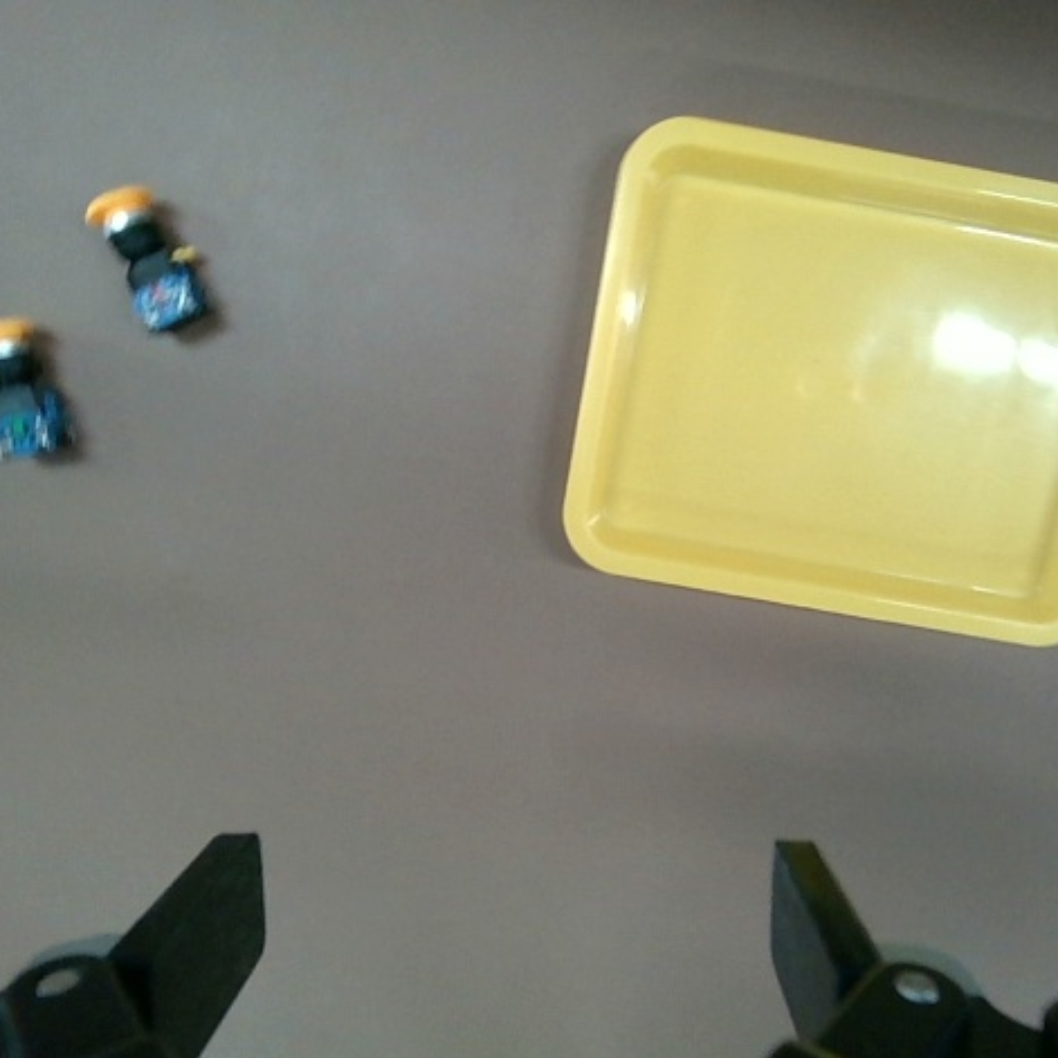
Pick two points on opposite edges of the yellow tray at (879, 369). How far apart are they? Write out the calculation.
Physical size ≈ 26.6 cm
Edge pixels: (837, 611), (918, 160)
Apparent size = √((918 - 837)² + (611 - 160)²) = 458 px
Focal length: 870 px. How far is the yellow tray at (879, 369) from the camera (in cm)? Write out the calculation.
Distance = focal length · physical size / apparent size = 870 · 26.6 / 458 = 50.5 cm
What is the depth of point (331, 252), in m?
0.528
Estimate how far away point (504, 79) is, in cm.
50.9
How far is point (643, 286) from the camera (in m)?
0.525
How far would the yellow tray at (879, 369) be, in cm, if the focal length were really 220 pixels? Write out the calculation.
Distance = focal length · physical size / apparent size = 220 · 26.6 / 458 = 12.8 cm
